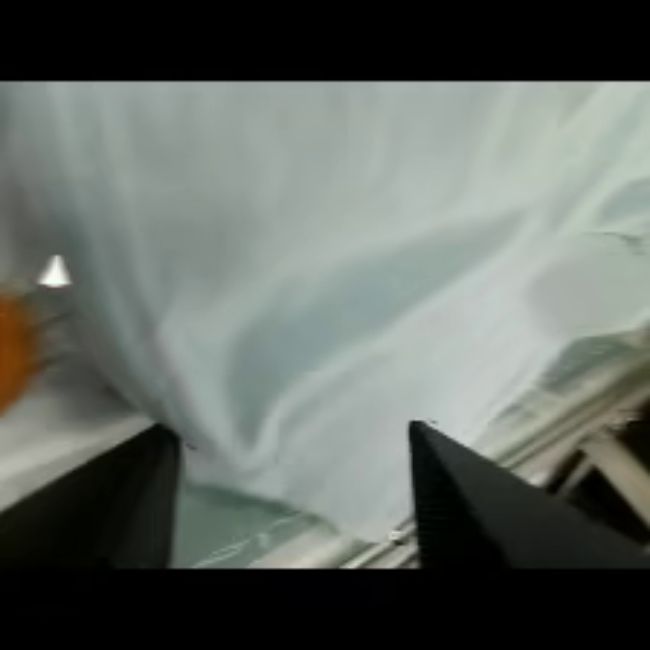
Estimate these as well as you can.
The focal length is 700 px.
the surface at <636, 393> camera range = 20.6 inches.
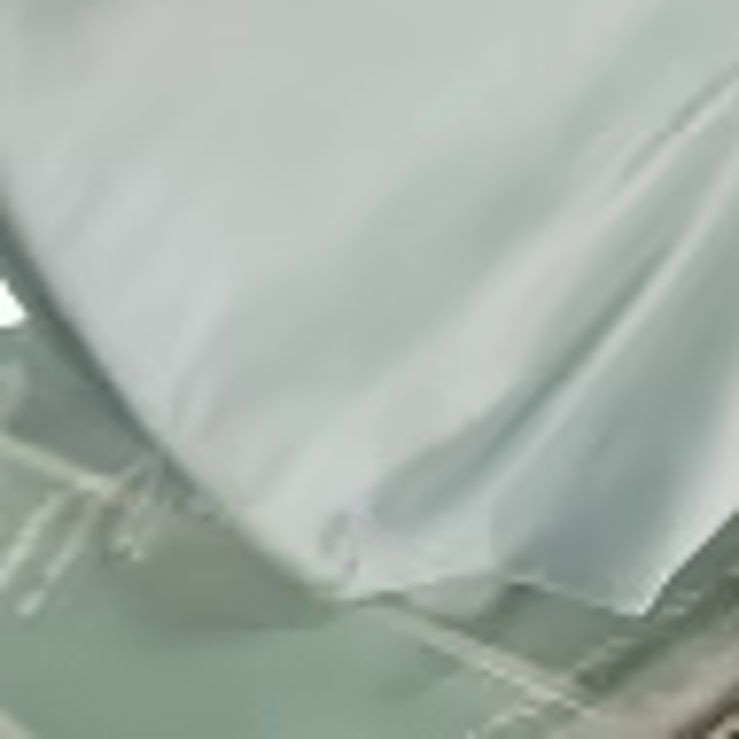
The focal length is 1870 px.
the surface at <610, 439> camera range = 14.1 inches.
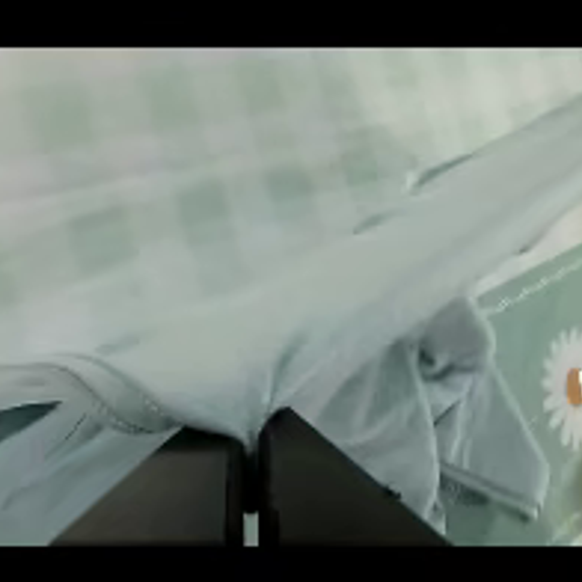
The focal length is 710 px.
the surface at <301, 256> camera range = 20.2 inches.
